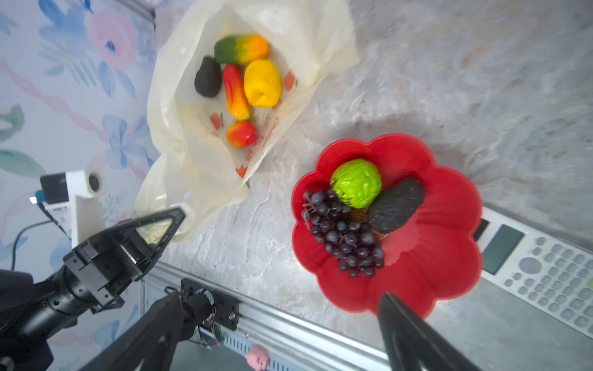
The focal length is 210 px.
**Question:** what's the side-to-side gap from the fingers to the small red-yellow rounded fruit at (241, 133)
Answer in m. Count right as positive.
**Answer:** -0.075

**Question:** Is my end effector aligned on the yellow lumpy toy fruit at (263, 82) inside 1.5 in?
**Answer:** no

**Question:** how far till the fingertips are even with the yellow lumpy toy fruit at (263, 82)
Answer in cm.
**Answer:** 35.1

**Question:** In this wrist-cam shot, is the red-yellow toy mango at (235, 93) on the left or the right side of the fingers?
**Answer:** left

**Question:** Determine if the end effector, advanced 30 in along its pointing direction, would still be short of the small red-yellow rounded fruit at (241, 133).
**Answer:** no

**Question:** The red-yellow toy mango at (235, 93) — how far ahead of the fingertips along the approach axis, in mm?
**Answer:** 401

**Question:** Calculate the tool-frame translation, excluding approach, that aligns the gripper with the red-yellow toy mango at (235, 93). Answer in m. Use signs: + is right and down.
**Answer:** (-0.087, -0.054)

